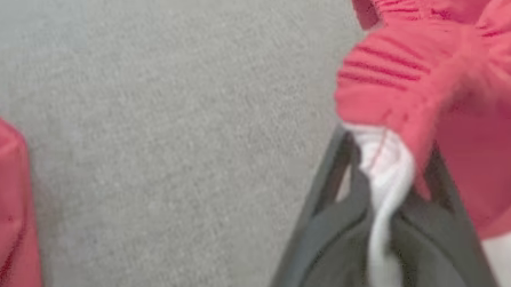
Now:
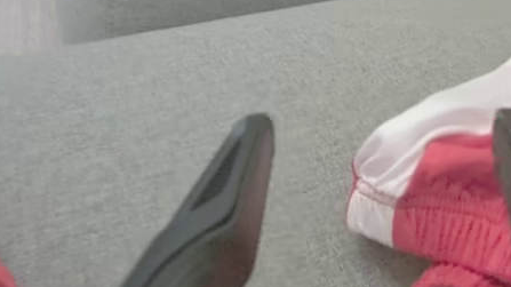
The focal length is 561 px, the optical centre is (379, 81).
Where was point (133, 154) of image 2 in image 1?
[86, 45]
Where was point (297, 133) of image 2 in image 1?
[219, 26]
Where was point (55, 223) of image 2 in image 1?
[25, 86]
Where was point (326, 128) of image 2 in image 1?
[242, 23]
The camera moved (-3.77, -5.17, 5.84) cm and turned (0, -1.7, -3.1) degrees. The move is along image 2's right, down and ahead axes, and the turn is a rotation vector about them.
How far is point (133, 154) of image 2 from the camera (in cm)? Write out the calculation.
In image 1: (86, 45)
Lens distortion: small
Corrected for the turn = (86, 45) rotated by (0, 1.7, 3.1) degrees = (109, 30)
Shift in y = 30 - 154 = -124 px
Pixels from centre = 30 - 81 = -51 px
Depth = (focal length × move down - pixels from centre × move ahead) / shift = (561 × (-5.17) - (-51) × 5.84) / (-124) = (-2900.37 - (-297.84)) / (-124) = -2602.53 / (-124) = 21.0 cm
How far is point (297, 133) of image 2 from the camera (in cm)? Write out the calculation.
In image 1: (219, 26)
Lens distortion: small
Corrected for the turn = (219, 26) rotated by (0, 1.7, 3.1) degrees = (240, 18)
Shift in y = 18 - 133 = -115 px
Pixels from centre = 18 - 81 = -63 px
Depth = (focal length × move down - pixels from centre × move ahead) / shift = (561 × (-5.17) - (-63) × 5.84) / (-115) = (-2900.37 - (-367.92)) / (-115) = -2532.45 / (-115) = 22.0 cm
